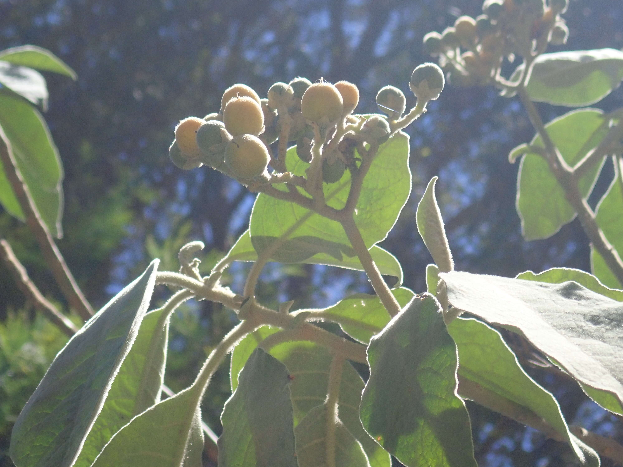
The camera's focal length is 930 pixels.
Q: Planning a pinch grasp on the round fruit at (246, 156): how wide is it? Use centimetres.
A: ~1.1 centimetres.
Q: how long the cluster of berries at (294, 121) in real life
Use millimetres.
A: ~73 millimetres.
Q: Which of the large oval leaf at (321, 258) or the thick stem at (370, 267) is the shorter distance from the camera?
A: The thick stem.
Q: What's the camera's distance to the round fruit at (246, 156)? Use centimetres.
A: ~22.4 centimetres.
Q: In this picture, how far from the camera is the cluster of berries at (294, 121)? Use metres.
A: ~0.255 metres.
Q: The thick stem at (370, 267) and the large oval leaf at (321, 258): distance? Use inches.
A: ~1.9 inches.
